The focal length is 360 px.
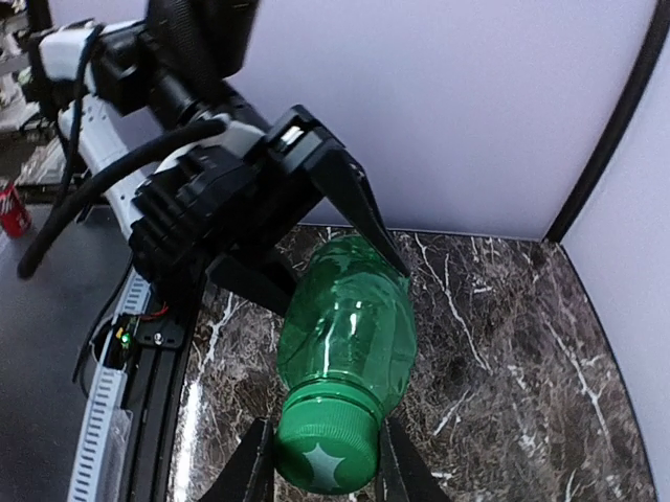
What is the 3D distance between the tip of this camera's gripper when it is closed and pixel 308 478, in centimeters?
1.4

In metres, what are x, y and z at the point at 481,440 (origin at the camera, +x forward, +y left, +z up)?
(0.392, -0.202, -0.246)

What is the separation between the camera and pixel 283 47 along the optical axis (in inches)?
17.51

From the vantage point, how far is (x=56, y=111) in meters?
0.34

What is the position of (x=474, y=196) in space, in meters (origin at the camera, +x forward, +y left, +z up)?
(0.645, -0.288, 0.108)

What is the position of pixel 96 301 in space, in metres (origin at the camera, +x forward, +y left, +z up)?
(0.475, 0.354, -0.077)

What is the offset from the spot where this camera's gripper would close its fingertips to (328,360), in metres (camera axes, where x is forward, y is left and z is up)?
(0.017, -0.001, 0.017)

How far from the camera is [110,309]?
472 mm

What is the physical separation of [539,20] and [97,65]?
57.1 cm

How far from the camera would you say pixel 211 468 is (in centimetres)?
34.6

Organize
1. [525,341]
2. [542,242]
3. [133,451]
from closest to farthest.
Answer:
[133,451] < [525,341] < [542,242]

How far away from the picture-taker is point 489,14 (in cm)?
40.2

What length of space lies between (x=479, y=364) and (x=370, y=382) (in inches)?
17.25

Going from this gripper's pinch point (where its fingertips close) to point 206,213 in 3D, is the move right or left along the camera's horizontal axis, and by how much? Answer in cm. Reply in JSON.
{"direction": "left", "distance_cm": 3.7}

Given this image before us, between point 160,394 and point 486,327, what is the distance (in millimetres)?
480

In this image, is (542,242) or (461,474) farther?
(542,242)

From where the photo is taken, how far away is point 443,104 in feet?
1.68

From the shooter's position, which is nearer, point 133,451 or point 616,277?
point 133,451

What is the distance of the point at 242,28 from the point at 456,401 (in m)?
0.47

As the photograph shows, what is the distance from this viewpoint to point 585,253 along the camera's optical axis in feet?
2.04

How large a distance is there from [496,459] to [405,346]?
0.39 meters

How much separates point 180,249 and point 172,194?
0.02 metres

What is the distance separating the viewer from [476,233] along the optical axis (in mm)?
718

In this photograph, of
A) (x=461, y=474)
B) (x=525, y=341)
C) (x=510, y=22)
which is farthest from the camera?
(x=525, y=341)

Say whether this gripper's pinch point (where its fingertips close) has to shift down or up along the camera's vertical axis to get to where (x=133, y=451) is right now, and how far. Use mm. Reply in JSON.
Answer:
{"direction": "down", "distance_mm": 185}

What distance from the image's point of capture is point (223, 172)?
0.11 metres
